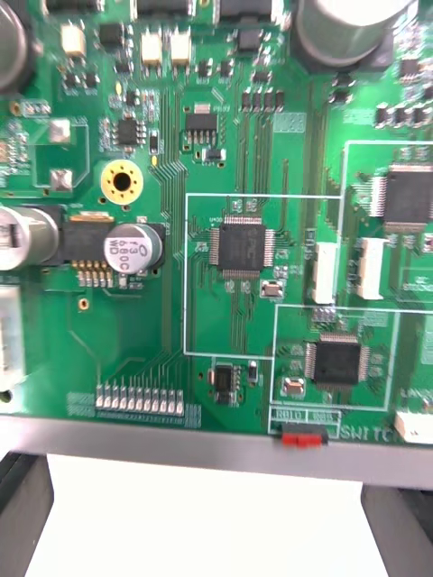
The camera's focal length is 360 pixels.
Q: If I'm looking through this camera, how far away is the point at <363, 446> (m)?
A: 0.083 m
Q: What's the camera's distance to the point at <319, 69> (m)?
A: 0.070 m
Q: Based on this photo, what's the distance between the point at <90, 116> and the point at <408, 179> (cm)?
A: 6.8 cm
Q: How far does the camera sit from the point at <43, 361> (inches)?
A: 3.5 in
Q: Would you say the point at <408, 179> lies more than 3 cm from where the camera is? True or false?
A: true
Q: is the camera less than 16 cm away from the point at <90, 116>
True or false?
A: true
